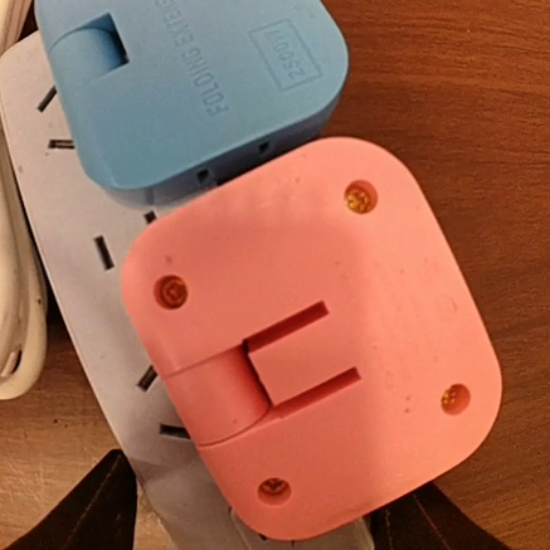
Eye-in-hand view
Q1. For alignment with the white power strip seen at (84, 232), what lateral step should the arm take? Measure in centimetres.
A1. 3.6 centimetres to the left, roughly.

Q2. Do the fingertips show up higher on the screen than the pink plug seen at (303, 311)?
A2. No.

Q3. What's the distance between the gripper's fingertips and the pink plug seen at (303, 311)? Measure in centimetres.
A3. About 5.1 centimetres straight-line.

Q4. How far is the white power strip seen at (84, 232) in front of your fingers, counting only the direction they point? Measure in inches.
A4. Approx. 0.7 inches.

